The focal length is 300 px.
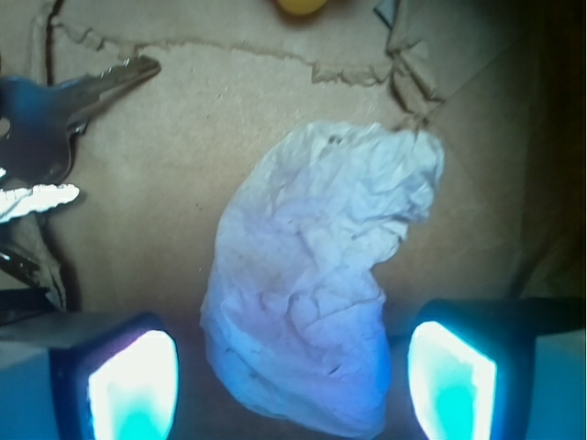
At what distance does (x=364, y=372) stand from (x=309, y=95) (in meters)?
0.085

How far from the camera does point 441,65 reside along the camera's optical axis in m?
0.092

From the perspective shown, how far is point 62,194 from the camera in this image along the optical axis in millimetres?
87

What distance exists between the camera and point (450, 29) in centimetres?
9.1

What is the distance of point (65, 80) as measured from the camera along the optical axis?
0.275 feet

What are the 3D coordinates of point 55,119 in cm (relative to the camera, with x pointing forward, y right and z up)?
(8.2, -6.4, 3.0)

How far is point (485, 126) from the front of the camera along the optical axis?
9.6 cm

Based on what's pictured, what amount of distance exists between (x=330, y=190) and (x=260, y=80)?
0.132 ft

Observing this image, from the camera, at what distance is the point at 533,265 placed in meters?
0.101

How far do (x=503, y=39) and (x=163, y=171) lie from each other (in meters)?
0.118

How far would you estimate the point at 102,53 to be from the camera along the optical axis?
84 millimetres

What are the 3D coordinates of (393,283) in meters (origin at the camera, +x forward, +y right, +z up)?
(0.102, 0.039, -0.020)

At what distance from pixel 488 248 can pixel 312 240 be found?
0.066 m

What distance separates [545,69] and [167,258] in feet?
0.457

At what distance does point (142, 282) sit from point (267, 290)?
0.040 meters

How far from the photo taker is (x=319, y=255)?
3.34 inches

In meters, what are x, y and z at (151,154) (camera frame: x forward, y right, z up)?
(0.090, -0.038, 0.021)

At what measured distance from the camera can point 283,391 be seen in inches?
3.45
